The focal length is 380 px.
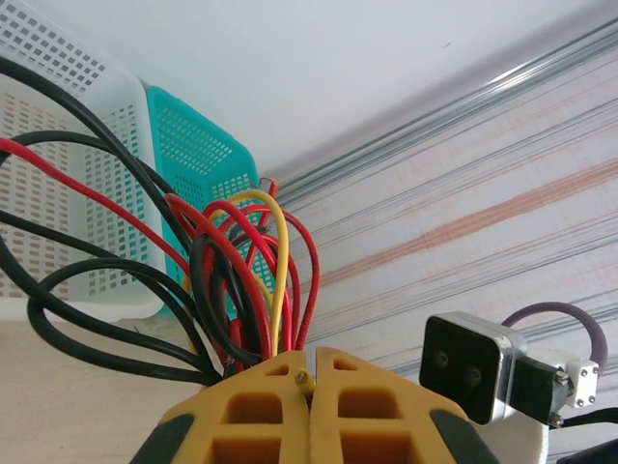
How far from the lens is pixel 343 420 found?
61mm

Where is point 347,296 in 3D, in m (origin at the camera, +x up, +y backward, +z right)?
(-0.146, -0.825, 0.092)

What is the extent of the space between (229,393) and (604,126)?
85.7cm

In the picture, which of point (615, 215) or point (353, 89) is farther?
point (353, 89)

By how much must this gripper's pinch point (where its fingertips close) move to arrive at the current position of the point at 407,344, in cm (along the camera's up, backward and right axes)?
(-19.3, -64.7, 20.2)

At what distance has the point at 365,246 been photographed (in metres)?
0.83

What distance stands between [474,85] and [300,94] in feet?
1.23

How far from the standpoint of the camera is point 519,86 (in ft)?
2.51

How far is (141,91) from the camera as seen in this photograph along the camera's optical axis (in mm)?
512

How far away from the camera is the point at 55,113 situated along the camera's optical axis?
1.622ft

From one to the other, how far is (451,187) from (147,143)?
58.9cm

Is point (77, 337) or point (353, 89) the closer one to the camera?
point (77, 337)

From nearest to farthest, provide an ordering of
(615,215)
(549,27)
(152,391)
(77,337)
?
(77,337) < (152,391) < (615,215) < (549,27)

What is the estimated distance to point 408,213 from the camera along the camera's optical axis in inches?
31.86

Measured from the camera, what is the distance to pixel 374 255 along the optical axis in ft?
2.69

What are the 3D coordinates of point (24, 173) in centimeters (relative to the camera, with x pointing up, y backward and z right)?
(6.4, -42.4, -32.0)

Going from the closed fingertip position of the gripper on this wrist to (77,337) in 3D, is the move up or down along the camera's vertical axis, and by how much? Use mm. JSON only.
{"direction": "down", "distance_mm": 85}

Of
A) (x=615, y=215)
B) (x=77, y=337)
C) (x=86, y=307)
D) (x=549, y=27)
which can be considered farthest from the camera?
(x=549, y=27)

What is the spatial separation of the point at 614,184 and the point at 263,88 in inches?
25.83

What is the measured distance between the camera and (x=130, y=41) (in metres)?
0.58

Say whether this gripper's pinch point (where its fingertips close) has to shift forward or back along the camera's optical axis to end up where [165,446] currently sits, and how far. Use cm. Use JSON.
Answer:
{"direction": "back", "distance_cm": 3.8}

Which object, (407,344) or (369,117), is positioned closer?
(407,344)

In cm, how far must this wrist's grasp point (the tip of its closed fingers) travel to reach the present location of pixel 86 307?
30.0

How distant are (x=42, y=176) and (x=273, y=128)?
0.49 m

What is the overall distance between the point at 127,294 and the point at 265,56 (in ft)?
1.54

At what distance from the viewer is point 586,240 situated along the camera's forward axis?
64.9 centimetres

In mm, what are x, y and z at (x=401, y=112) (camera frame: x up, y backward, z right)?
(269, -863, 221)
